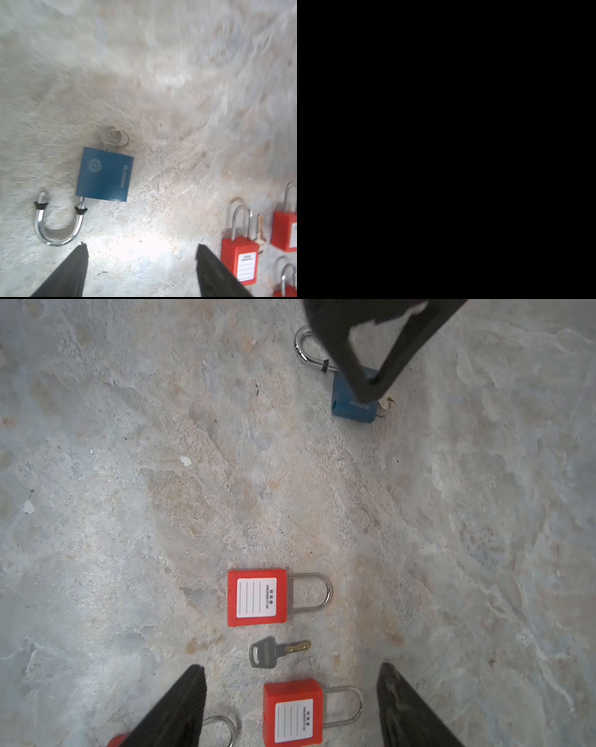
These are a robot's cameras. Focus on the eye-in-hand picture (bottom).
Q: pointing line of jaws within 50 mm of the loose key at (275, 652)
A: No.
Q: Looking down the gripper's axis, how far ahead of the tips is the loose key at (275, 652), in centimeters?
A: 9 cm forward.
